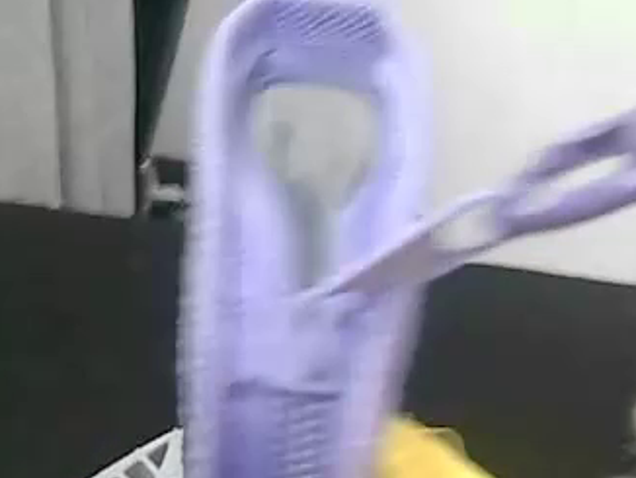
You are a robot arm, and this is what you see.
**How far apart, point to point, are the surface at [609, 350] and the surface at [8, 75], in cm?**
roughly 35.1 cm

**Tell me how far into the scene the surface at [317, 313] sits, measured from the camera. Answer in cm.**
The surface at [317, 313] sits about 12.1 cm away.

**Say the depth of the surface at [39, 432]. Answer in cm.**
Around 32.3 cm.

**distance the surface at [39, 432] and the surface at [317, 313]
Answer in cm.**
23.5 cm

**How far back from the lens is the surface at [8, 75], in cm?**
About 44.8 cm.

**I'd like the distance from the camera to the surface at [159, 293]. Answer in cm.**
41.5 cm.

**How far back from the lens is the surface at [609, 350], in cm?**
Close to 49.4 cm.

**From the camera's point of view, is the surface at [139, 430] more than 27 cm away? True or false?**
true

